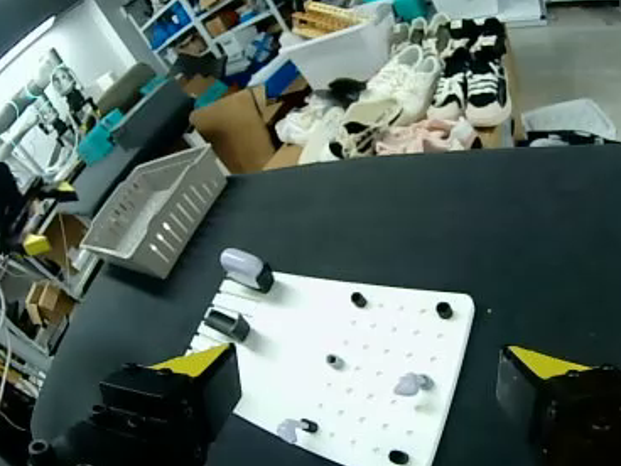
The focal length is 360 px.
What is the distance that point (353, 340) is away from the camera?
0.297 m

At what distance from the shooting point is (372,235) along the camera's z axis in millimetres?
375

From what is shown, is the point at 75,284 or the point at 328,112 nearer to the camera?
the point at 328,112

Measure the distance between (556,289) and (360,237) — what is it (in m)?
0.210

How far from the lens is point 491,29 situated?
35.85 inches

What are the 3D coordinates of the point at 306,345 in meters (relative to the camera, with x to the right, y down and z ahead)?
(-0.006, 0.104, 0.319)

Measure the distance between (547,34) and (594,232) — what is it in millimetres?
2484

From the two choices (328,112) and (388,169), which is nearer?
(388,169)

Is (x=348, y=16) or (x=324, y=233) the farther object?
(x=348, y=16)

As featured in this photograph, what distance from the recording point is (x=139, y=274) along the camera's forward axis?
60.7 centimetres

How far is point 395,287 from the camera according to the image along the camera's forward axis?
0.317 meters

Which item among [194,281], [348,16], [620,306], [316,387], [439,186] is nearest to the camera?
[620,306]

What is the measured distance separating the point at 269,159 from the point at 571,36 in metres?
2.140

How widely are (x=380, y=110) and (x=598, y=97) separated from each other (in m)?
1.324

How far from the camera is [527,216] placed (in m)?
0.284

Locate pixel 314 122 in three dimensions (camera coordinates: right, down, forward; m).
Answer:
(0.007, -0.341, 1.066)

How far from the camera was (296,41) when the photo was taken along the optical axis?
1.274m

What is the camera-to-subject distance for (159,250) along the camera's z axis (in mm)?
532

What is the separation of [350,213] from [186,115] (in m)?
1.369

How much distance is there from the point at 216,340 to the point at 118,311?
305mm

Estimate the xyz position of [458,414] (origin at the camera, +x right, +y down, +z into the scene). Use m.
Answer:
(0.101, 0.133, 0.217)

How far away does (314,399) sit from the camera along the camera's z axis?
0.278m

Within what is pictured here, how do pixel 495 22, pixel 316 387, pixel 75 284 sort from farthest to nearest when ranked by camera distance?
pixel 75 284 → pixel 495 22 → pixel 316 387
